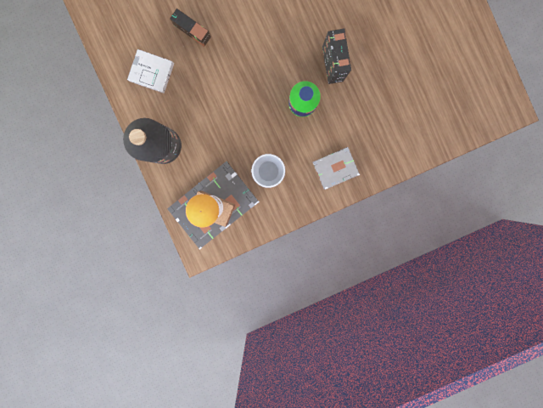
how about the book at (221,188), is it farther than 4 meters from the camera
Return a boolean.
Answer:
false
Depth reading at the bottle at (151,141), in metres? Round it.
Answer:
~1.3 meters
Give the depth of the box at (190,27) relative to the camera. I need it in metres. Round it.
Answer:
~1.5 meters
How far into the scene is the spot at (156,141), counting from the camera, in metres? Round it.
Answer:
~1.3 meters
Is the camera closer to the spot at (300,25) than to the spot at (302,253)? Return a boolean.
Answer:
true
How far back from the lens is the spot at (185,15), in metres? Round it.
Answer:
~1.5 meters
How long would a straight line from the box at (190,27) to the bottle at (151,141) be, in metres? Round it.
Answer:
~0.3 meters
